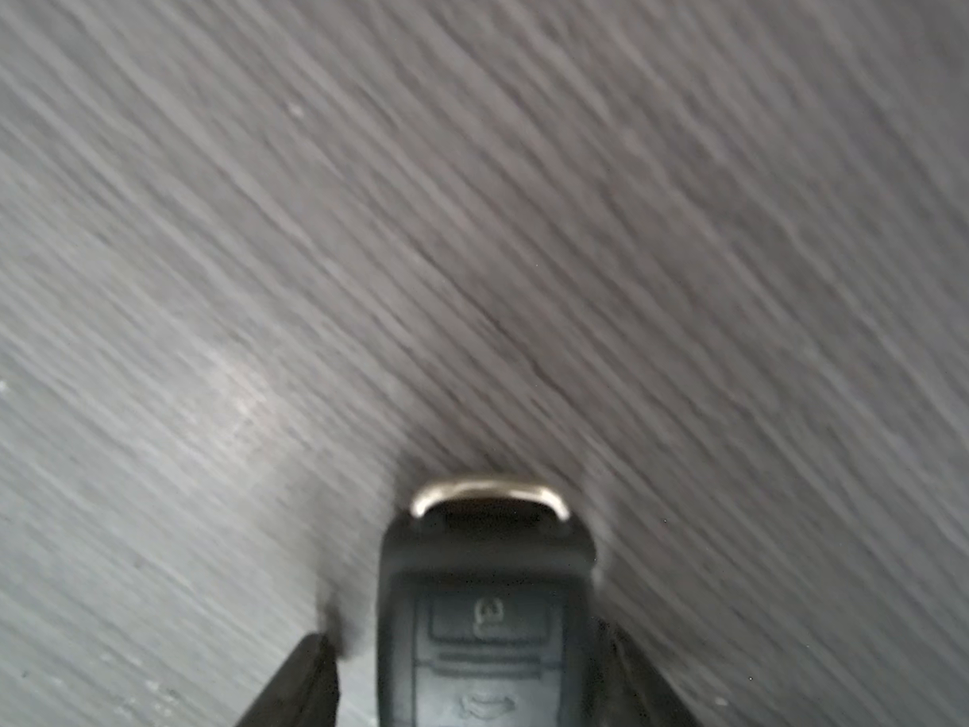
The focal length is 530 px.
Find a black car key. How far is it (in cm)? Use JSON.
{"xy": [486, 562], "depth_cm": 7.5}
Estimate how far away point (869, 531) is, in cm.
8.2
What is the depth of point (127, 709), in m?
0.106
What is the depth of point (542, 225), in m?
0.070
